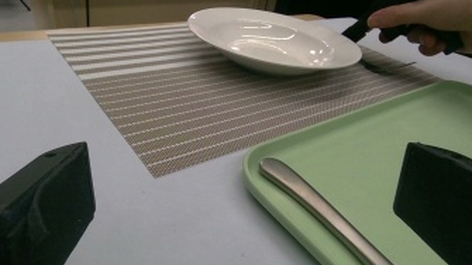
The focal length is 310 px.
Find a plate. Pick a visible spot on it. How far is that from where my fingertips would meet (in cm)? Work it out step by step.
Where the fingertips would meet: pixel (238, 153), depth: about 11.2 cm
Plate: pixel (281, 45), depth: about 43.0 cm
Forward = object depth - fingertip depth = 43.0 - 11.2 = 31.8 cm
Right of the fingertips: about 8.8 cm
Down from the fingertips: about -14.6 cm
Distance = sqrt(forward^2 + right^2 + down^2) = sqrt(31.8^2 + 8.8^2 + (-14.6)^2) = 36.1 cm
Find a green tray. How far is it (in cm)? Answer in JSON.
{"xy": [344, 152], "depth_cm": 24.5}
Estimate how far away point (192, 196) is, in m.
0.190
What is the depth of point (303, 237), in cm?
16.1
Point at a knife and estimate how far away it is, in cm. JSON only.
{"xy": [278, 172], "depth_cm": 20.3}
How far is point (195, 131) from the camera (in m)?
0.247
